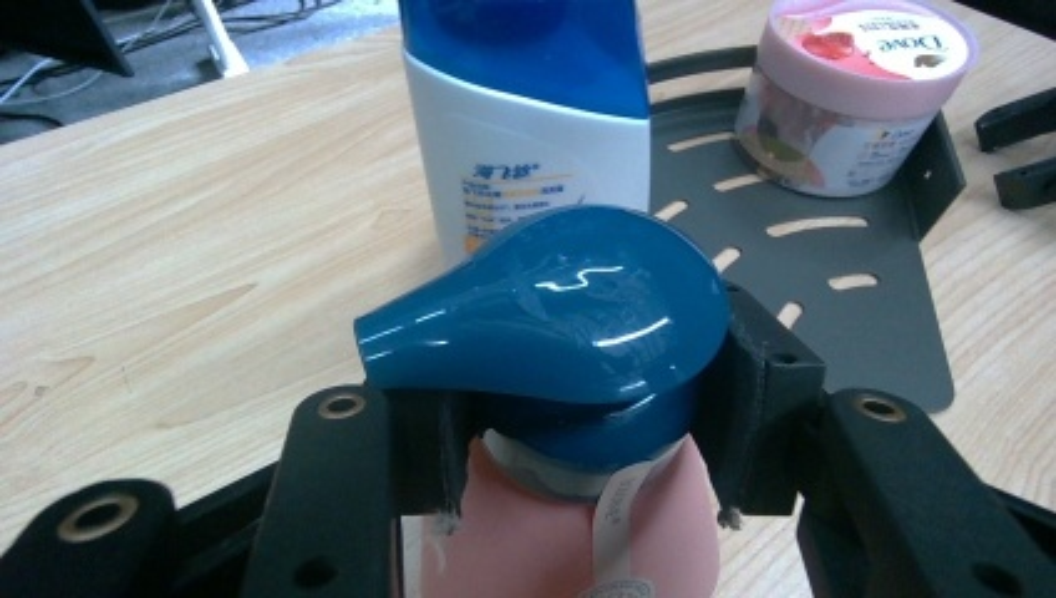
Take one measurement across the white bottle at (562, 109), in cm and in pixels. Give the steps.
True size ≈ 5.1 cm
Endpoints: (419, 132), (646, 97)
Size in pixels = √((646 − 419)² + (132 − 97)²) = 230 px
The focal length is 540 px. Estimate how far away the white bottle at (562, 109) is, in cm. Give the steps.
Distance = focal length × true size / size in pixels = 540 × 5.1 / 230 = 12.0 cm
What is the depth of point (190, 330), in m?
0.243
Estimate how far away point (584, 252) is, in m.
0.081
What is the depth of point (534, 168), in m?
0.120
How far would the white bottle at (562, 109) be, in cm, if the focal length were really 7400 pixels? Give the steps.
Distance = focal length × true size / size in pixels = 7400 × 5.1 / 230 = 164.1 cm
